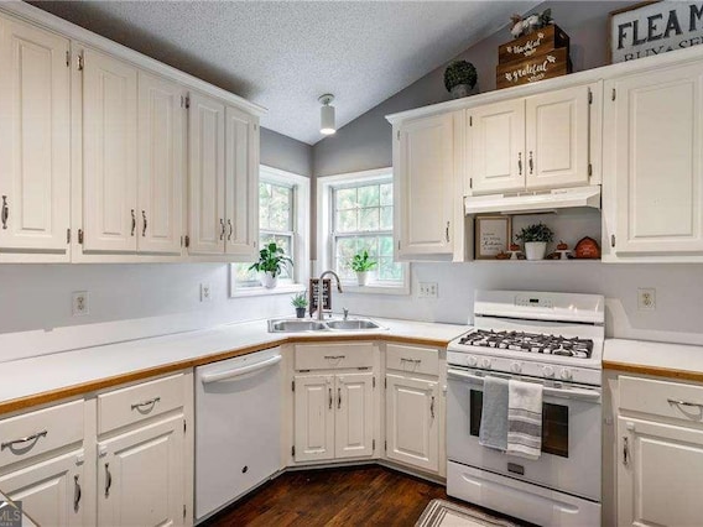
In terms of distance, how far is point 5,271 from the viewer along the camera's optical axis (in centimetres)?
191

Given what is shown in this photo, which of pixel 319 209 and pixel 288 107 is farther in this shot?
pixel 319 209

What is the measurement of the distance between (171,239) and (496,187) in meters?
1.96

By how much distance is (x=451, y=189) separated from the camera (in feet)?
9.26

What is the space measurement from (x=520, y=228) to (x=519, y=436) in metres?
1.36

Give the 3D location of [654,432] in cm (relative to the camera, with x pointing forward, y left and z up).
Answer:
(201, -140, -78)

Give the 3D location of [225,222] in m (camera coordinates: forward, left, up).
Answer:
(2.65, 0.79, 0.26)

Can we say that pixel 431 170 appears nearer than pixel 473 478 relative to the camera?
No

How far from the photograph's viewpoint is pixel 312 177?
3887mm

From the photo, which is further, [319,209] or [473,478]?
[319,209]

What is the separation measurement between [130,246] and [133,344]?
1.91 ft

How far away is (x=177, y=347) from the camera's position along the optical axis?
2306 millimetres

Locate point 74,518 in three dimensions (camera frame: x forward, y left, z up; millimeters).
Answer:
(1602, 1066, -984)

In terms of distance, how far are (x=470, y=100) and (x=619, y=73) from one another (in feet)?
2.61

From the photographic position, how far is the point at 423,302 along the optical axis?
3.31 m

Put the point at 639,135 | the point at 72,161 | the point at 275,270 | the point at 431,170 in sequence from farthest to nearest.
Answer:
the point at 275,270 > the point at 431,170 > the point at 639,135 > the point at 72,161

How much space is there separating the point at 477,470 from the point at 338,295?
1.82m

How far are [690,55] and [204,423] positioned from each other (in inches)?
120

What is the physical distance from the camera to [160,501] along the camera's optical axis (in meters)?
1.91

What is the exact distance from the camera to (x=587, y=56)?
2722mm

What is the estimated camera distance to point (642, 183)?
2.27m

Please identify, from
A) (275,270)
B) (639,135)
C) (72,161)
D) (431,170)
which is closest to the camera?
(72,161)

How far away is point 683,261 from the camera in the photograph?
7.17 ft
